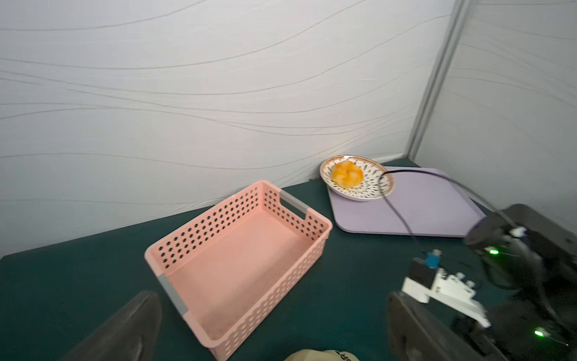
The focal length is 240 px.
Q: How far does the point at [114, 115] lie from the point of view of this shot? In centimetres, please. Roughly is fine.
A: 43 centimetres
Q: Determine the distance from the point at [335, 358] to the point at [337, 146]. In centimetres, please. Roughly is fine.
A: 54 centimetres
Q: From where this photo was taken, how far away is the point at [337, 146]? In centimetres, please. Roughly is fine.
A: 74 centimetres
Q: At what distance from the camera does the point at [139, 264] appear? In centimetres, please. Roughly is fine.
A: 47 centimetres
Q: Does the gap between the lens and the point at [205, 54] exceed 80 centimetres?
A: No
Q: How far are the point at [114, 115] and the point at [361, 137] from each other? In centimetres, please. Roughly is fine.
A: 66 centimetres
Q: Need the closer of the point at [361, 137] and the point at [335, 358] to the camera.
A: The point at [335, 358]
